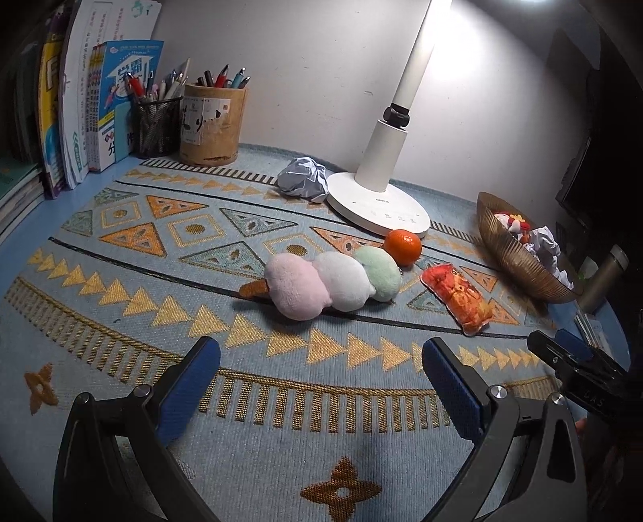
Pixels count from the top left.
Input: Please report the distance between the lens and point (523, 203).
A) 732 mm
B) 401 mm
Output: B) 401 mm
Input: Please report the distance between the lens and point (173, 311).
A) 207 mm
B) 147 mm
Output: B) 147 mm
Input: Please report the distance between the lens and point (308, 451).
A) 425 mm
B) 268 mm
C) 107 mm
D) 169 mm
Output: C) 107 mm
Input: Please report the distance between the lens and point (432, 278).
A) 126 mm
B) 234 mm
C) 37 mm
D) 68 mm
Output: B) 234 mm
Input: Please report the distance between the lens and point (390, 405).
A) 30 mm
B) 138 mm
C) 64 mm
D) 14 mm
Output: B) 138 mm
Input: Please report the distance between the lens and point (492, 331).
A) 136 mm
B) 214 mm
Output: B) 214 mm
Input: the depth at point (218, 119)?
A) 269 mm
B) 473 mm
Output: A) 269 mm
Input: what's the real distance point (173, 311) to point (492, 331)
A) 143 mm
B) 627 mm
C) 300 mm
Output: C) 300 mm
